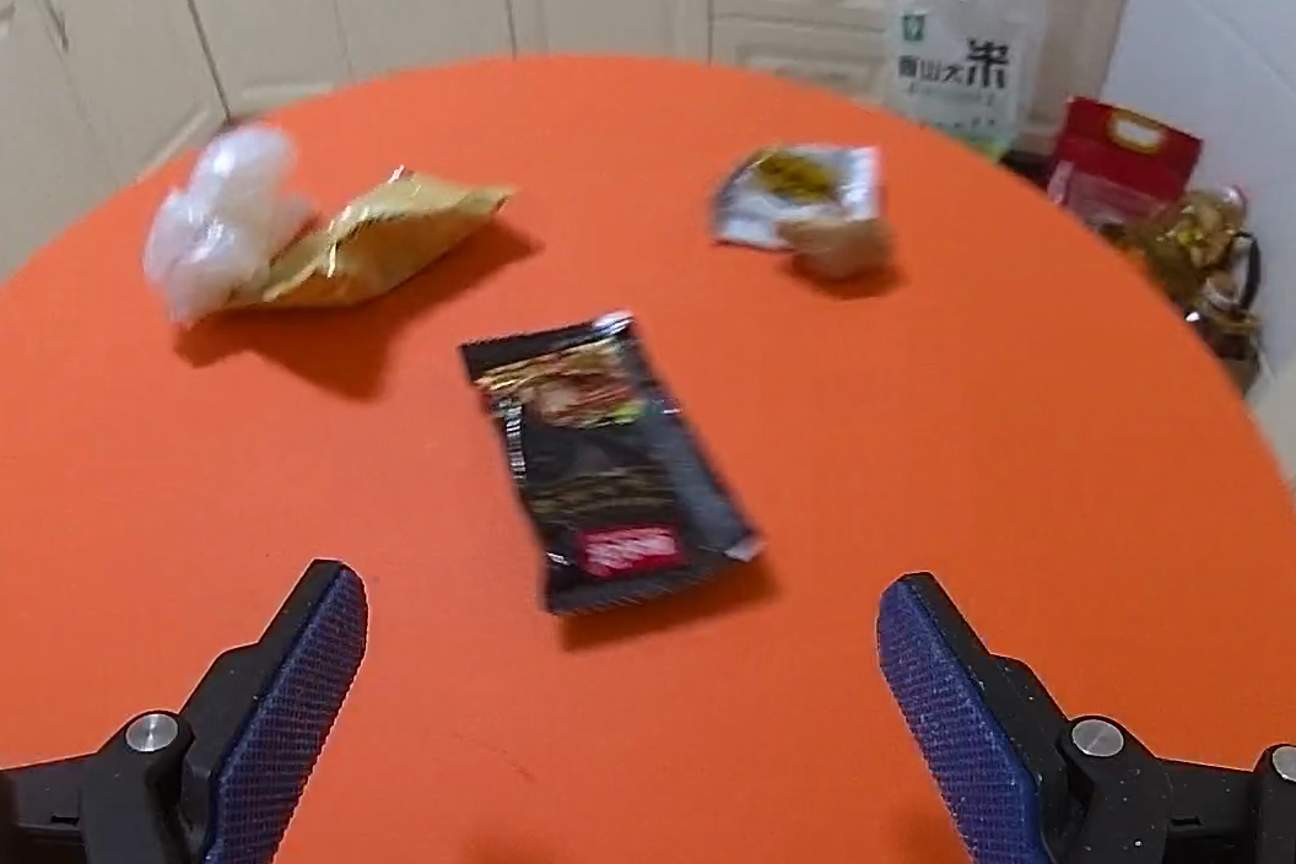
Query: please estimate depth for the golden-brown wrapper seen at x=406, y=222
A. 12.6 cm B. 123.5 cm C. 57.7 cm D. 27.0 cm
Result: D. 27.0 cm
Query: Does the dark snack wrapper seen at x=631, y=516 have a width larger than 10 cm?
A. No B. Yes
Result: A. No
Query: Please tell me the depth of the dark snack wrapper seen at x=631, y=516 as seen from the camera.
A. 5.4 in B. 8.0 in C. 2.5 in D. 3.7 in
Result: B. 8.0 in
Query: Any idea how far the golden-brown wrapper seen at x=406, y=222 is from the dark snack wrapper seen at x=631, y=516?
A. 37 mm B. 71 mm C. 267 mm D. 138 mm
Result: D. 138 mm
